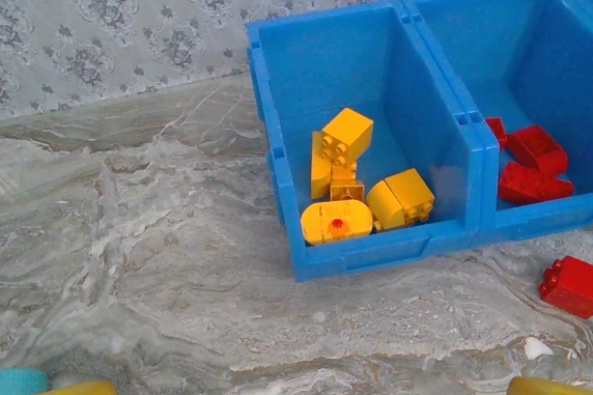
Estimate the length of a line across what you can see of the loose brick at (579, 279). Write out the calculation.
Real size ≈ 4.4 cm
Edge pixels: (567, 311), (587, 262)
Apparent size = √((587 - 567)² + (311 - 262)²) = 53 px
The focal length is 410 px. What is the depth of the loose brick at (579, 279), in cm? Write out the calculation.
Depth = focal length · real size / apparent size = 410 · 4.4 / 53 = 34.0 cm
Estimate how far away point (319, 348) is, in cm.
34.1
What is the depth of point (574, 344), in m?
0.329
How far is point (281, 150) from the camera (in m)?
0.308
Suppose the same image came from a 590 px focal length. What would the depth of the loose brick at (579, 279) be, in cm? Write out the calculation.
Depth = focal length · real size / apparent size = 590 · 4.4 / 53 = 49.0 cm
